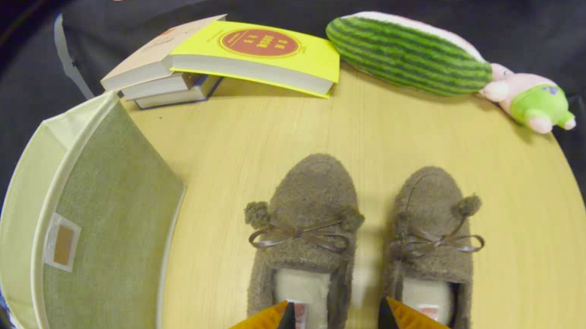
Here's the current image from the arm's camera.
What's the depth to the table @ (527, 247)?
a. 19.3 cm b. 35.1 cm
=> a
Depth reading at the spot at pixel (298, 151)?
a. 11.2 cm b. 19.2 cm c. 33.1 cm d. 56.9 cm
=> c
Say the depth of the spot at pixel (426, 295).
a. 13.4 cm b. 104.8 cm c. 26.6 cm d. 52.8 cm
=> a
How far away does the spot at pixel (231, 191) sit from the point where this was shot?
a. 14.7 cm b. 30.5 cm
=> b
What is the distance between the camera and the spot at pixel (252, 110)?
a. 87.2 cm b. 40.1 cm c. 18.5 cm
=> b
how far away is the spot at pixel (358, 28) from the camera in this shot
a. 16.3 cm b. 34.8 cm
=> b
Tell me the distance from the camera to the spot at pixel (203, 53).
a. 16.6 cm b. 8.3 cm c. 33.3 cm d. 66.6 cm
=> c
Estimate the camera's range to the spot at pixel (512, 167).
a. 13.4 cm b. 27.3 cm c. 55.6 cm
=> b
